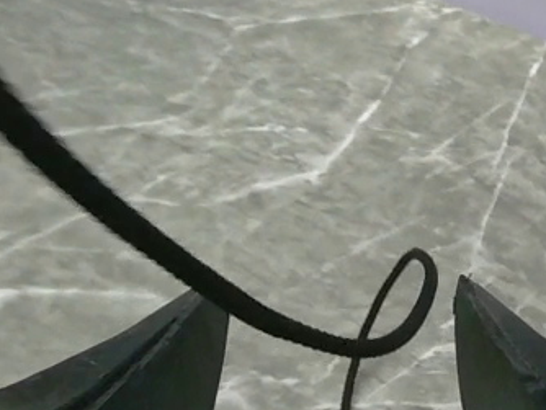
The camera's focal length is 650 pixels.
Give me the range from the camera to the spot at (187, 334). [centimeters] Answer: 11.9 cm
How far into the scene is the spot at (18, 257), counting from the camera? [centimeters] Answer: 37.8 cm
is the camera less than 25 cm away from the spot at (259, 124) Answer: nope
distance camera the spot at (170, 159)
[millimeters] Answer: 432 mm
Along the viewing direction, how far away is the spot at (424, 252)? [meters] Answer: 0.370 m
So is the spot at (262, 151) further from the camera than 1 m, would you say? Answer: nope
